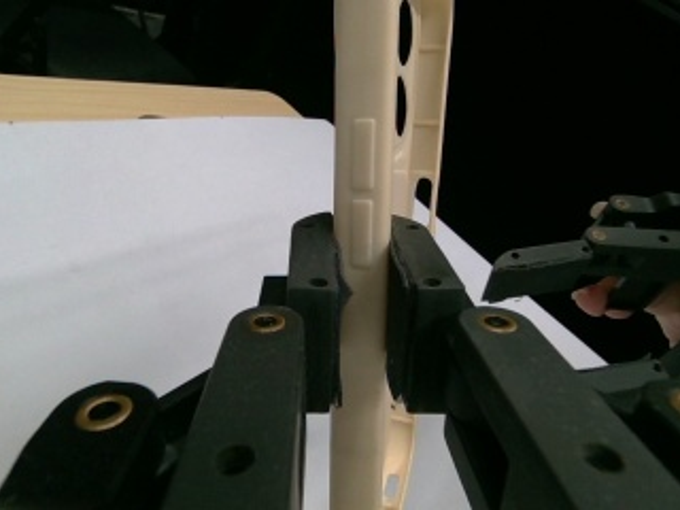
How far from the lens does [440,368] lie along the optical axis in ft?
0.280

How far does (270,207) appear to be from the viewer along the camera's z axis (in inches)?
16.28

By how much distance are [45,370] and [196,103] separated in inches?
15.29

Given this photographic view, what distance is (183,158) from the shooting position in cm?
40.0

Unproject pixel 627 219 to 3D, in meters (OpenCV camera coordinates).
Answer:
(0.120, -0.015, 0.194)

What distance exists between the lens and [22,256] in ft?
0.833

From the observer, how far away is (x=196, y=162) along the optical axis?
0.405m

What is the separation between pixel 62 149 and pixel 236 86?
1.224m

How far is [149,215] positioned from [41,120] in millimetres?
145

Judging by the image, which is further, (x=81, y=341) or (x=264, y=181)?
(x=264, y=181)

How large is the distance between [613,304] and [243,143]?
1.208 feet

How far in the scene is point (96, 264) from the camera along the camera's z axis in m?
0.276

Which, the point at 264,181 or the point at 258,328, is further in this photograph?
the point at 264,181

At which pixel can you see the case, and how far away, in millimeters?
(366, 160), 92 millimeters

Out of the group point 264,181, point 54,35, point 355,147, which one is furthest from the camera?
point 54,35

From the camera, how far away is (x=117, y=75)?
87.0 centimetres

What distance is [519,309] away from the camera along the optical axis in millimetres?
512

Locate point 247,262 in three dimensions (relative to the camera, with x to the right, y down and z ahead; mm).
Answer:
(-70, 6, 346)
